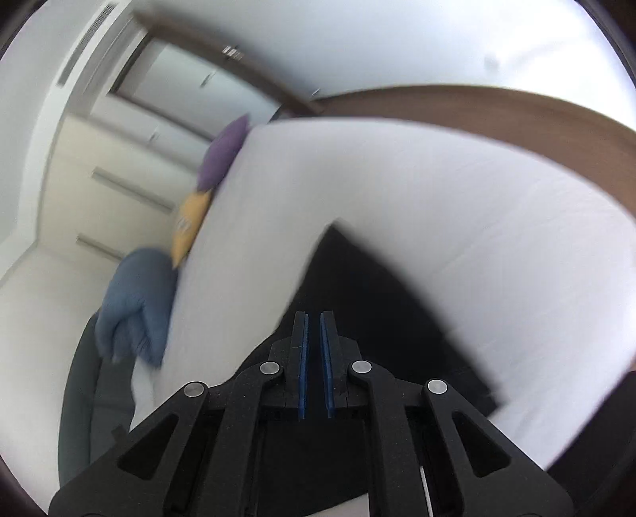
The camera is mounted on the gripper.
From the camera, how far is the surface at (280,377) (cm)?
7.5 centimetres
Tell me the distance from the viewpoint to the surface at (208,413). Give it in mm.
60 millimetres
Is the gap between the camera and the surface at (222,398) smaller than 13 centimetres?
yes
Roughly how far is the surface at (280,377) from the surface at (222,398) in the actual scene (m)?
0.021 metres
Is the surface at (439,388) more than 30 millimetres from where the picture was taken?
yes
